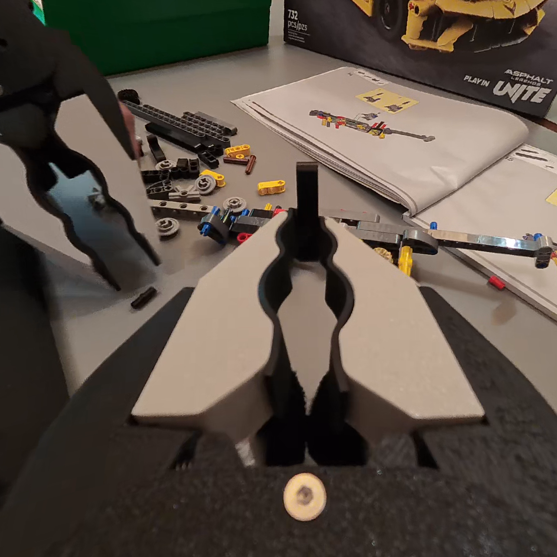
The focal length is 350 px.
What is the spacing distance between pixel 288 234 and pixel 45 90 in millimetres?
168

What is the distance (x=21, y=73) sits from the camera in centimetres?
18.1

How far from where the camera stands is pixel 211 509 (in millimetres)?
52

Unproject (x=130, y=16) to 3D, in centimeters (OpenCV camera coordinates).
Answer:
(-16.8, -30.4, 40.3)

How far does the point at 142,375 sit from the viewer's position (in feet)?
0.249

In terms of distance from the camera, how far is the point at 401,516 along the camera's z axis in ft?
0.158

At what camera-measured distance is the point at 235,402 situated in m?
0.070

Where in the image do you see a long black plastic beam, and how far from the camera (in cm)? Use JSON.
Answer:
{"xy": [306, 195], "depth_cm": 12.7}

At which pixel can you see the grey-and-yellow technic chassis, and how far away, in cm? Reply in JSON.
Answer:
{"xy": [391, 236], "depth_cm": 22.7}

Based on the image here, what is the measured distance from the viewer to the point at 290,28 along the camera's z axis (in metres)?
0.499

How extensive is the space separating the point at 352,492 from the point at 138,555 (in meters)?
0.029

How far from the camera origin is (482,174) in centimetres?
29.7

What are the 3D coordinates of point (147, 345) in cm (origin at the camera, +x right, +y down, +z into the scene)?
(-2.9, 1.5, 8.3)

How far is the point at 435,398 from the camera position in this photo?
6.6 cm
